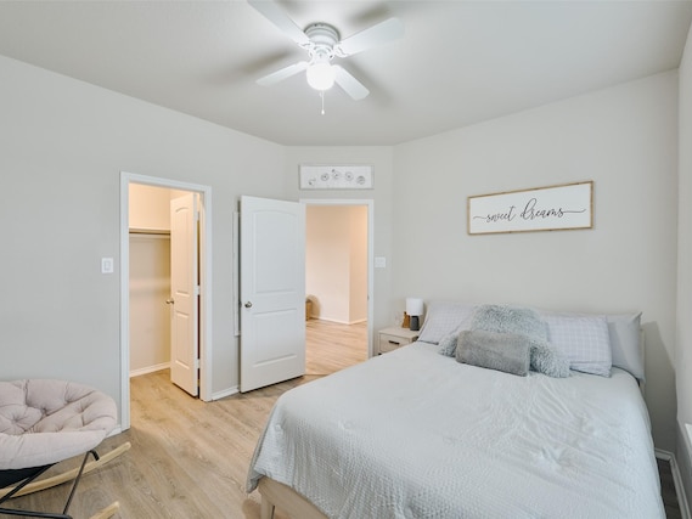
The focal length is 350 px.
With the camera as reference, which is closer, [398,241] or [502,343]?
[502,343]

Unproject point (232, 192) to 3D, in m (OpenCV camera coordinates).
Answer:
(-1.12, -0.66, 3.48)

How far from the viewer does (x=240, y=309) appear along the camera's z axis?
3461 mm

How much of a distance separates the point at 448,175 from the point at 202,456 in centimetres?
312

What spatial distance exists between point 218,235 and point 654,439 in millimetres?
3805

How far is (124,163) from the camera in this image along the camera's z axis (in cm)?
276

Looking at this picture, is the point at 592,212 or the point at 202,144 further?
the point at 202,144

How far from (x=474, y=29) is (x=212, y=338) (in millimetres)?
3149

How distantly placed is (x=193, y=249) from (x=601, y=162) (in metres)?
3.48

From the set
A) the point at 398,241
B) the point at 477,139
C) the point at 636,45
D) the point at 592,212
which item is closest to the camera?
the point at 636,45

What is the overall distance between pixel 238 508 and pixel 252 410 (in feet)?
3.98

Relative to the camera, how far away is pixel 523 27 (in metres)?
1.84

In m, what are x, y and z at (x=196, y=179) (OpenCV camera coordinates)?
(-1.36, -0.73, 3.20)

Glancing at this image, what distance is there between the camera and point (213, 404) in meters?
3.21

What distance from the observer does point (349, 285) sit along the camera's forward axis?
6.89m

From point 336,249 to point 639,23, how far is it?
568 centimetres

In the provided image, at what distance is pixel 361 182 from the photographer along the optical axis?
12.6 feet

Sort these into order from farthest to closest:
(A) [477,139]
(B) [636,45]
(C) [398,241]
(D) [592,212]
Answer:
(C) [398,241] → (A) [477,139] → (D) [592,212] → (B) [636,45]

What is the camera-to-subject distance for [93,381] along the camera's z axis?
2.62 m

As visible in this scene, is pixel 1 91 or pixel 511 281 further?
pixel 511 281

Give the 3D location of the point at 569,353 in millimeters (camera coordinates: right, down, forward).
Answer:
(1447, 605, 2202)

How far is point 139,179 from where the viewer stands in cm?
283

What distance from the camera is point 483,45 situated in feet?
6.56
